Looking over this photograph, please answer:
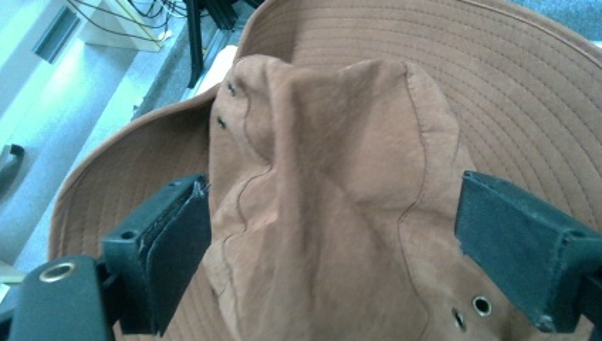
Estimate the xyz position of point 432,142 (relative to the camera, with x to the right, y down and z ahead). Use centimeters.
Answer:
(6.2, -1.3, 14.6)

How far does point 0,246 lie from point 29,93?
711mm

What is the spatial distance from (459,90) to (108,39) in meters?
1.843

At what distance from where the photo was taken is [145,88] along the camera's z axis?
4.747ft

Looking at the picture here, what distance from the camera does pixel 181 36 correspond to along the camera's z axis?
1.511m

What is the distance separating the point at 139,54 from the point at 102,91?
0.848 ft

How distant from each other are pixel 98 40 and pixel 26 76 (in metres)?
0.660

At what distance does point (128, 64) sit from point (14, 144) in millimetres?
674

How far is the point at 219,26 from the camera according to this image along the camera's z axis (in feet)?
4.713

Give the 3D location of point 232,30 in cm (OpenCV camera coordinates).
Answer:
(-32.1, -65.2, 142.7)

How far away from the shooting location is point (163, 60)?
148.3cm

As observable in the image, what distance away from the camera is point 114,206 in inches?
7.55

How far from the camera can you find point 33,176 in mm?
1428

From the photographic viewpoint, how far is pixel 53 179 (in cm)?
138.7

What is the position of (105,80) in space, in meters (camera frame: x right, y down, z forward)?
(-0.986, -0.457, 1.543)

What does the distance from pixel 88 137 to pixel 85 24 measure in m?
0.498

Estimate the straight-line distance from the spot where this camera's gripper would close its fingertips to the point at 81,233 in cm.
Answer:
15.6

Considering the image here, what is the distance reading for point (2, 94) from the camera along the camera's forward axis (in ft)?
3.429

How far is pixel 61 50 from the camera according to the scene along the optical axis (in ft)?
3.776
